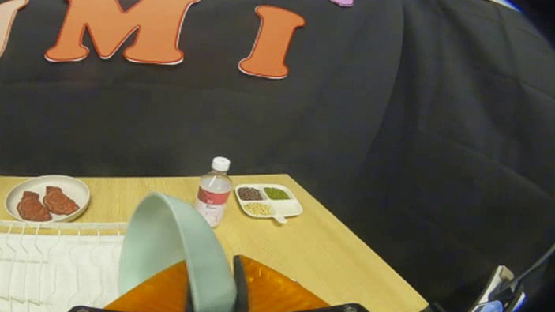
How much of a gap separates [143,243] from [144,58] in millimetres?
505

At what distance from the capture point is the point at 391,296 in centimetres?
42.3

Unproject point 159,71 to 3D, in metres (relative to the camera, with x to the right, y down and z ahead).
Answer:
(-0.269, -0.238, 0.539)

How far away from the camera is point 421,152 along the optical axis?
867 millimetres

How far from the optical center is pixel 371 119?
0.934m

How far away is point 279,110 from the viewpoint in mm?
756

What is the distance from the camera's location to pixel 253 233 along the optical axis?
0.536 metres

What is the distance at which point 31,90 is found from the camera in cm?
38.8

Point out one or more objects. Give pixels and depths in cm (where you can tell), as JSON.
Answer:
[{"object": "water bottle", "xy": [214, 191]}, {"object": "table", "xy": [328, 254], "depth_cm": 52.3}, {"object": "pale green plate", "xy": [170, 246]}, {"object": "divided snack tray", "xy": [267, 201], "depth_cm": 65.0}, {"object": "white wire dish rack", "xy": [28, 266]}]

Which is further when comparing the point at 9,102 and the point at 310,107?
the point at 310,107

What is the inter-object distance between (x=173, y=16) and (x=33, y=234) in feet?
1.987

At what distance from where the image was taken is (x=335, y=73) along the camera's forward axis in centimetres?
77.5

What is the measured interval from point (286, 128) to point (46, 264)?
0.731 meters

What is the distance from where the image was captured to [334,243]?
56.9 cm

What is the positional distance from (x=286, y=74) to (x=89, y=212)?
63.7 centimetres

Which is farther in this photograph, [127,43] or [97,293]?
[127,43]

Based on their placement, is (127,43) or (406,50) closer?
(127,43)

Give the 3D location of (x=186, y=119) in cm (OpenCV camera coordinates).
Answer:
(-23.1, -11.1, 63.5)
